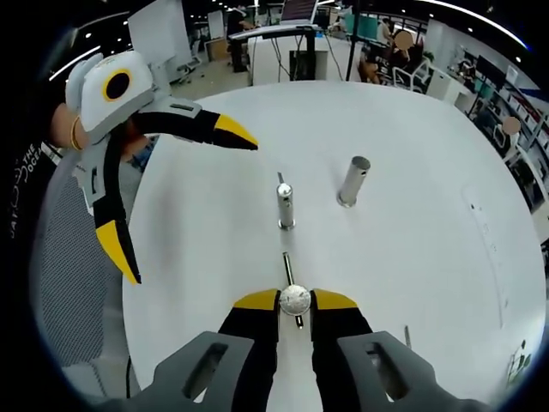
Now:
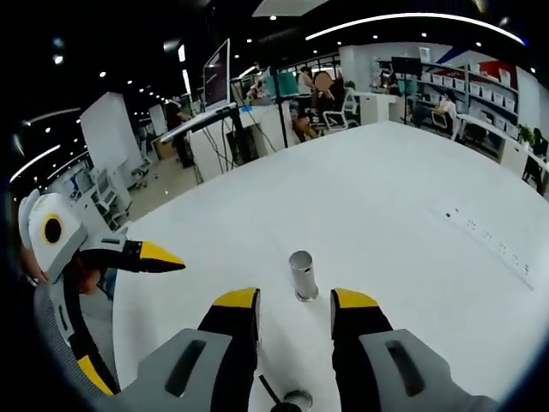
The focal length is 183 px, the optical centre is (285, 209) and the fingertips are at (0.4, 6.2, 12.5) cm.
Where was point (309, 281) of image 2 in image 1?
[357, 187]
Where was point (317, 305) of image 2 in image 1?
[352, 214]
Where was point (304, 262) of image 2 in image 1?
[364, 164]
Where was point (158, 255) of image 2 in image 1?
[234, 129]
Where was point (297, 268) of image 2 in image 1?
[357, 167]
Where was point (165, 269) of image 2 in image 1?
[234, 145]
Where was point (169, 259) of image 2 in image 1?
[244, 136]
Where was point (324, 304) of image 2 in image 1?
[358, 216]
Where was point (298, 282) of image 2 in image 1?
[347, 184]
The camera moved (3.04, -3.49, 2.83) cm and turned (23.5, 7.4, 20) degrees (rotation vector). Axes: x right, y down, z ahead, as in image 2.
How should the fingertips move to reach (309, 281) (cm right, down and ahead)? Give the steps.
In image 1: (357, 187)
Lens distortion: too large to triangulate
Depth by eye ≈ 15.6 cm
Right of the camera ≈ 2.2 cm
Down from the camera ≈ 6.5 cm
From the fingertips = (right, down, depth) − fingertips = (2.2, 6.5, 15.6) − (0.4, 6.2, 12.5) = (1.8, 0.3, 3.1) cm
Is that point where the fingertips would close? no
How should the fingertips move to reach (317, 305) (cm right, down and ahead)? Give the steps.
In image 1: (352, 214)
Lens distortion: too large to triangulate
Depth by eye ≈ 17.2 cm
Right of the camera ≈ 3.4 cm
Down from the camera ≈ 10.0 cm
From the fingertips = (right, down, depth) − fingertips = (3.4, 10.0, 17.2) − (0.4, 6.2, 12.5) = (3.0, 3.8, 4.7) cm
Is that point where the fingertips would close? no
